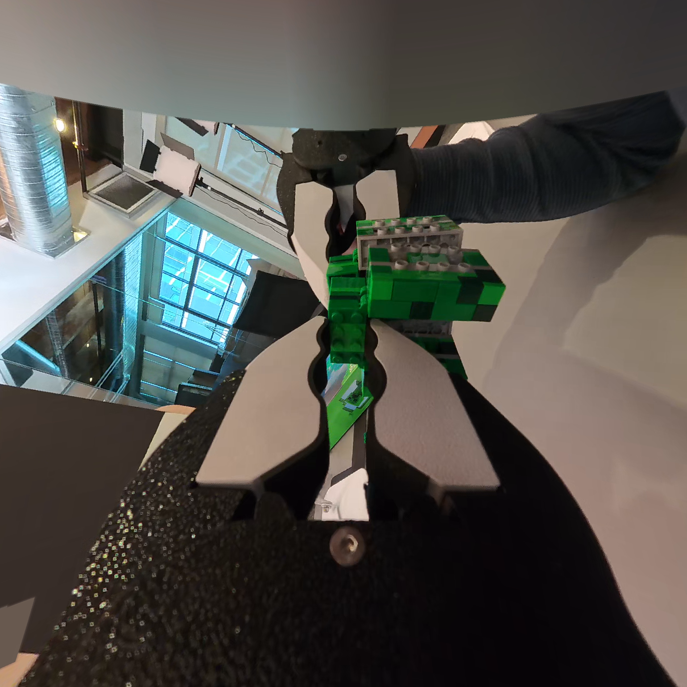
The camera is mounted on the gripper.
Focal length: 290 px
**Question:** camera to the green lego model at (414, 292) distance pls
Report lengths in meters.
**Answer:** Roughly 0.106 m from the viewpoint.

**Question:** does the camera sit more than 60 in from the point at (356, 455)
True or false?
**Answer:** False.

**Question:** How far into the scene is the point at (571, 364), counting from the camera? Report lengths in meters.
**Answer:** I'd estimate 0.280 m.

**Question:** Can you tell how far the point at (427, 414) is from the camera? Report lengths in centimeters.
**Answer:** Close to 8.0 cm.

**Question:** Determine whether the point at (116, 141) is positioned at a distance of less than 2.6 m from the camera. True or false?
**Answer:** False.

